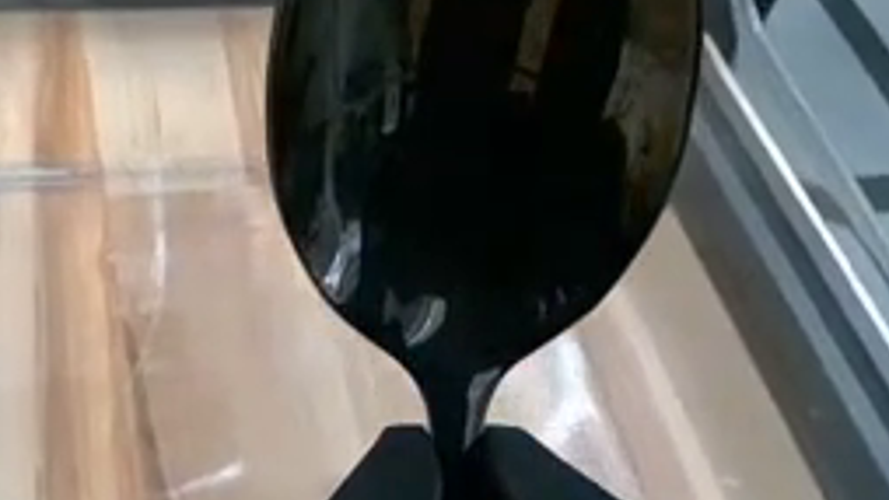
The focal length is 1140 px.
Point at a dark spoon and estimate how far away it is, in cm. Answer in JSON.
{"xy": [488, 26], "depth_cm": 9.8}
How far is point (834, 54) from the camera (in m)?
1.814
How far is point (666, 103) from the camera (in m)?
0.098
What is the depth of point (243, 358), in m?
0.236
